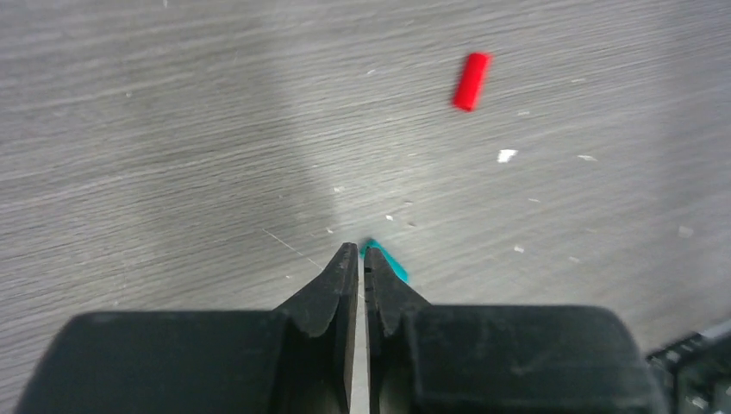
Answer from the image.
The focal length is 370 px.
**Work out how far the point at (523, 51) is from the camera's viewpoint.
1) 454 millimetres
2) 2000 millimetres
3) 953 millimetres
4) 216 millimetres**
4

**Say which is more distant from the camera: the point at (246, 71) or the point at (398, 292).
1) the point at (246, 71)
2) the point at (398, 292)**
1

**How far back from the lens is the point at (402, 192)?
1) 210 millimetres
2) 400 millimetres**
1

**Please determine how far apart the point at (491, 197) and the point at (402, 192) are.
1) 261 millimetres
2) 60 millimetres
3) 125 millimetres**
2

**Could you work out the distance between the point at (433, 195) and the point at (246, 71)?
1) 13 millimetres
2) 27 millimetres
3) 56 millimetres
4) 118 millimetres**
4

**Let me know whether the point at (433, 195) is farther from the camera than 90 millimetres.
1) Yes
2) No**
1

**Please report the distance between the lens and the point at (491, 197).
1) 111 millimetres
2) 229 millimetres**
2

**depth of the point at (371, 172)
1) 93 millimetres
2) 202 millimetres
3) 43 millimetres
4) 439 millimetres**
2

